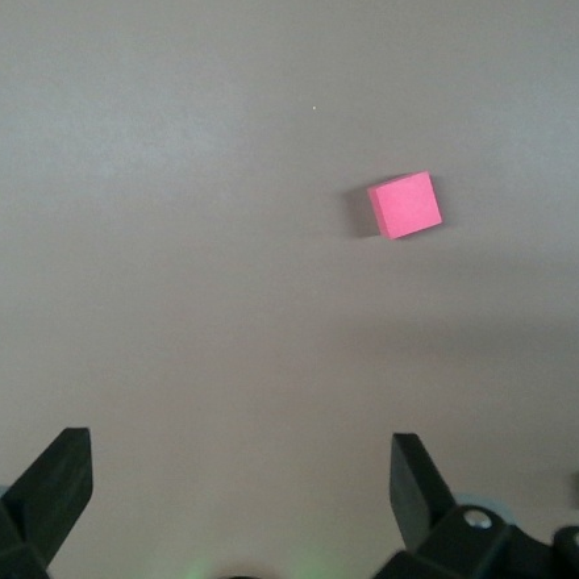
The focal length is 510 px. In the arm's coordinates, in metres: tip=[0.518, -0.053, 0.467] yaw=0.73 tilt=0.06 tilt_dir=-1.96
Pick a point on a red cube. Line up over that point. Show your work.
Red cube: at (404, 204)
Spot straight below the gripper: (287, 275)
Error right in the picture ≈ 0.131 m
Error up in the picture ≈ 0.083 m
Picture right, in the arm's axes = (cos(yaw), sin(yaw)) = (cos(0.73), sin(0.73)) = (0.745, 0.667)
Picture up, in the arm's axes = (-sin(yaw), cos(yaw)) = (-0.667, 0.745)
Move = error right * picture right + error up * picture up = 0.131 * (0.745, 0.667) + 0.083 * (-0.667, 0.745) = (0.042, 0.149) m
Target = tip + move = (0.518, -0.053) + (0.042, 0.149) = (0.560, 0.096) m
Distance to move = sqrt(0.042^2 + 0.149^2) = 0.155 m
Lined up before moving (within 0.02 m)? 0.155 >= 0.02, so no
